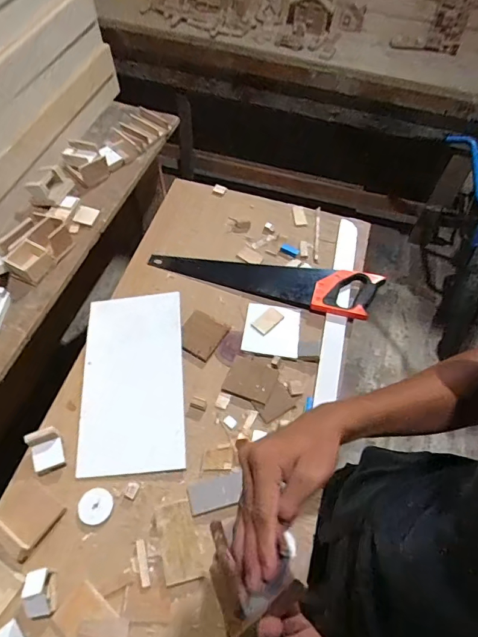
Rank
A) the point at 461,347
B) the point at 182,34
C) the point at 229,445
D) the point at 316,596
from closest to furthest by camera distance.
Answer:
the point at 316,596
the point at 229,445
the point at 182,34
the point at 461,347

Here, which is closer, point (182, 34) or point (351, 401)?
point (351, 401)

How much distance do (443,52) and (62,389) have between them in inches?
68.67

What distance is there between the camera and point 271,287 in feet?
2.98

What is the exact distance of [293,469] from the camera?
36.3 cm

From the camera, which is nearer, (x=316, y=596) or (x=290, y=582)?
(x=290, y=582)

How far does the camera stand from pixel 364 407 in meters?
0.43

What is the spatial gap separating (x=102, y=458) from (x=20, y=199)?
0.65 m

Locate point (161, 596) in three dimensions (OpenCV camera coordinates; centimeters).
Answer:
(-11.9, 42.8, 65.4)

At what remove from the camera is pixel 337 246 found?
981 millimetres

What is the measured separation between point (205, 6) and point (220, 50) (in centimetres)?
34.9

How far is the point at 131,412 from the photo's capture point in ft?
2.65

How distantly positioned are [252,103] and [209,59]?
0.749 ft

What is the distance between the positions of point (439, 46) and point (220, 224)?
1.22 m

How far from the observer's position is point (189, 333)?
34.17 inches

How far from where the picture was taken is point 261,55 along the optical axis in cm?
160.4

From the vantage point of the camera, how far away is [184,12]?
1788mm

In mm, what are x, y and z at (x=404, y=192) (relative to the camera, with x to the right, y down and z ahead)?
(750, -570, 1888)

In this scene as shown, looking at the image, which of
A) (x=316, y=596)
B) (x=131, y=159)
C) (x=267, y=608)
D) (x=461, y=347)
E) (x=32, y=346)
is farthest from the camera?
(x=461, y=347)

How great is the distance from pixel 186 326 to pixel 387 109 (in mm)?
1155

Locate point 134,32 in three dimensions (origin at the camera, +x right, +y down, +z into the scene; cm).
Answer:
(-39.7, -108.8, 160.4)

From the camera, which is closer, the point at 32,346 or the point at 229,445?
the point at 229,445

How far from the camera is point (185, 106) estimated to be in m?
1.90
